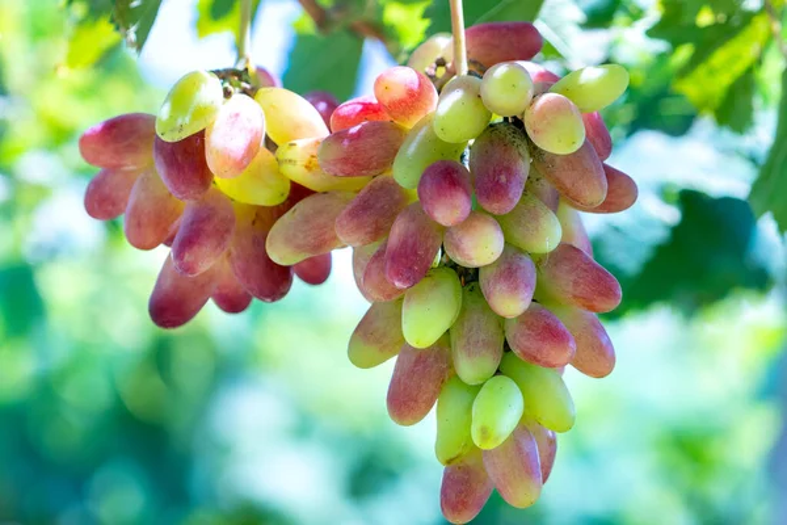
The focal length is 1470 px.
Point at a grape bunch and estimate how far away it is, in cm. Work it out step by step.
Position in the image: (471, 247)
Endpoints: (447, 38), (479, 511)
Apparent size = √((479 − 447)² + (511 − 38)²) = 474 px
True size ≈ 17.4 cm
Depth = focal length × true size ÷ apparent size = 1470 × 17.4 ÷ 474 = 54.0 cm
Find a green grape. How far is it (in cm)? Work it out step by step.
Position in the image: (454, 420)
Endpoints: (449, 463), (458, 378)
Apparent size = √((458 − 449)² + (463 − 378)²) = 85 px
True size ≈ 3.1 cm
Depth = focal length × true size ÷ apparent size = 1470 × 3.1 ÷ 85 = 53.6 cm
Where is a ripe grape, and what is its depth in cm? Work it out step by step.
Position in the image: (476, 337)
Endpoints: (475, 284), (478, 383)
Apparent size = √((478 − 475)² + (383 − 284)²) = 99 px
True size ≈ 3.6 cm
Depth = focal length × true size ÷ apparent size = 1470 × 3.6 ÷ 99 = 53.5 cm
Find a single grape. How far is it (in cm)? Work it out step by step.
Position in the image: (430, 307)
Endpoints: (411, 345), (451, 269)
Apparent size = √((451 − 411)² + (345 − 269)²) = 86 px
True size ≈ 3.1 cm
Depth = focal length × true size ÷ apparent size = 1470 × 3.1 ÷ 86 = 53.0 cm
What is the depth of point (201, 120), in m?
0.565
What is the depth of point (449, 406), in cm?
54.3
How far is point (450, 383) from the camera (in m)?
0.548
